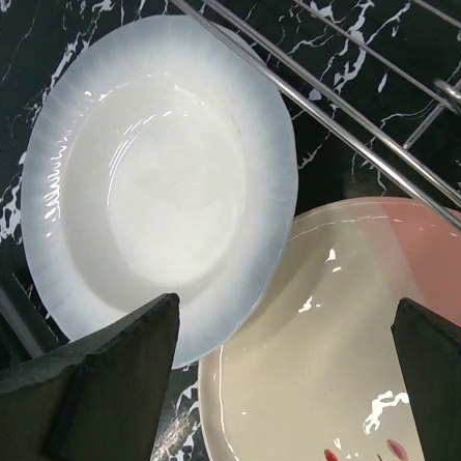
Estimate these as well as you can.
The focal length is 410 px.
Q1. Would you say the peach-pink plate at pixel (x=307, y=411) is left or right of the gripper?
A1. Right.

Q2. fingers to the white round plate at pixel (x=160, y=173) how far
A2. 16.6 centimeters.

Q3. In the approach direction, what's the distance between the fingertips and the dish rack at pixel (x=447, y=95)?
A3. 11.3 centimeters.

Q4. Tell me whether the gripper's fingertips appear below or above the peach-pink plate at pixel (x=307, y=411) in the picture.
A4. Above.

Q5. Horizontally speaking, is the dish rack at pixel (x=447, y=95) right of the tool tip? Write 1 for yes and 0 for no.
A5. 1

